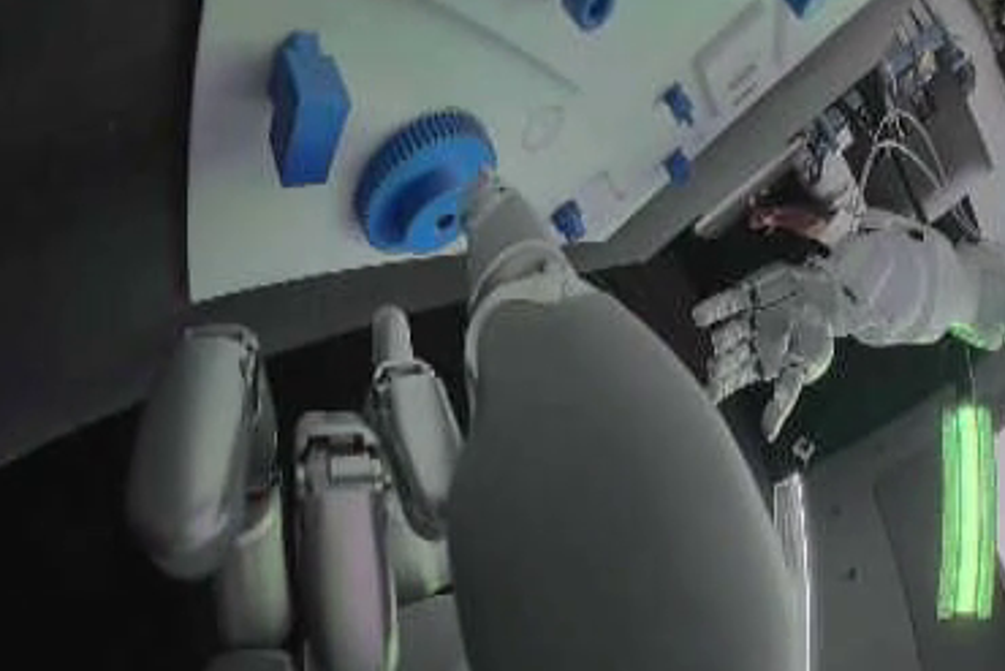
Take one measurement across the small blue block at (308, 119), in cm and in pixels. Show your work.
Real span ≈ 3.2 cm
Opposite edges: (305, 33), (312, 185)
Apparent span = √((312 - 305)² + (185 - 33)²) = 152 px
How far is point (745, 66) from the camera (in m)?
0.18
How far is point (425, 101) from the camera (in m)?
0.11
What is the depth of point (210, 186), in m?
0.09
